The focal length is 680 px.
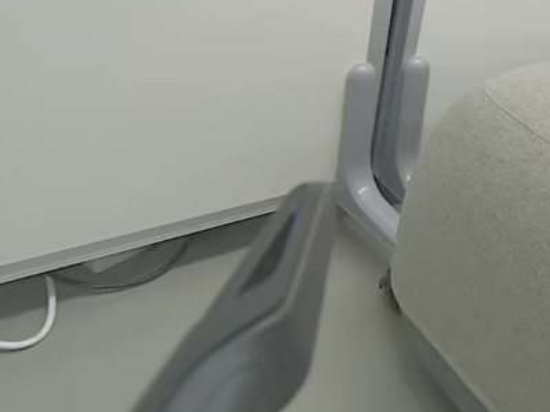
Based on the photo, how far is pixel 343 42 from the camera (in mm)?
754

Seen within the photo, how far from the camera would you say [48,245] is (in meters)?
0.739

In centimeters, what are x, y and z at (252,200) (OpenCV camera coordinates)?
(-2.2, -0.7, 82.2)

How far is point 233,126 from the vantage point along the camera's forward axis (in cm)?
75.3

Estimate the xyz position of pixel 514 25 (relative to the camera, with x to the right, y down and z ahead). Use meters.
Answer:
(0.313, -0.243, 0.850)

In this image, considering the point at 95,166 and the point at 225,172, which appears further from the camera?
the point at 225,172

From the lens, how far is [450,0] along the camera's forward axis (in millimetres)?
785

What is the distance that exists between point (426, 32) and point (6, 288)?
53.3 centimetres

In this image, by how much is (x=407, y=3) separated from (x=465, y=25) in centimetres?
10.0

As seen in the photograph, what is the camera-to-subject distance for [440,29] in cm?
80.2

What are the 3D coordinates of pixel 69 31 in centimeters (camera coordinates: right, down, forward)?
(-16.6, -14.9, 62.8)

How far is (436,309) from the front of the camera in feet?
1.856

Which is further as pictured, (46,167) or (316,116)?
(316,116)

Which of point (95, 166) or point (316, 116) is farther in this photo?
point (316, 116)

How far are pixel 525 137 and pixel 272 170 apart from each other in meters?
0.387

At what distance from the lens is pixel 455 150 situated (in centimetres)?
52.6

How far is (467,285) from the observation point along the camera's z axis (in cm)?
51.7

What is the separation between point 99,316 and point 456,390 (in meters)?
0.388

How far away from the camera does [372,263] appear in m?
0.855

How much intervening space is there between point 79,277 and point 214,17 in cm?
33.1

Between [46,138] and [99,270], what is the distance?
8.10 inches
